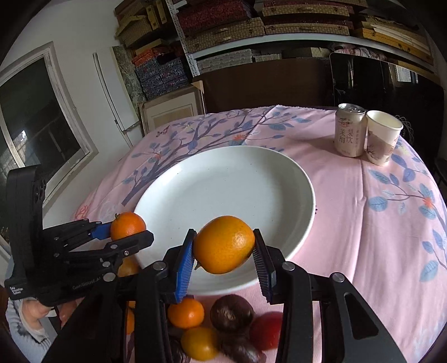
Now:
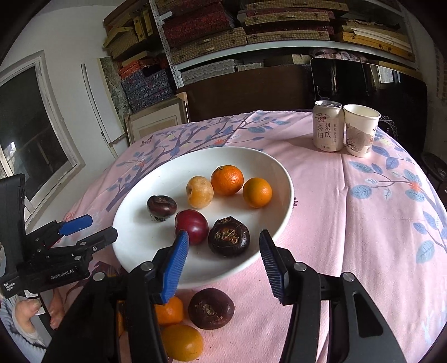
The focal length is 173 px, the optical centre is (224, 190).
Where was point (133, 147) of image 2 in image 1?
[148, 138]
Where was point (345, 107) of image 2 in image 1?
[368, 114]
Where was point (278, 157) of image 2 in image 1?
[299, 159]
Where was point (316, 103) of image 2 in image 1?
[339, 106]
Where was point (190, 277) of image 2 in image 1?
[211, 283]
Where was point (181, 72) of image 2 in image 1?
[196, 61]
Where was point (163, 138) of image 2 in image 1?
[180, 130]
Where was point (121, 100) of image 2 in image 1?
[135, 88]
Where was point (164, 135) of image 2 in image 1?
[181, 127]
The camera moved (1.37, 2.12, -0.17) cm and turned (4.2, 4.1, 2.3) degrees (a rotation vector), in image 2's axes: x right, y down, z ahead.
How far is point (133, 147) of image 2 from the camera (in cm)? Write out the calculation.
Same point in image 1: (148, 138)
Lens distortion: too large to triangulate
Depth ≈ 60.1 cm
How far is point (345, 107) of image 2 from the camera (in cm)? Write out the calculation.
Same point in image 1: (368, 114)
Lens distortion: too large to triangulate
Depth ≈ 22.4 cm
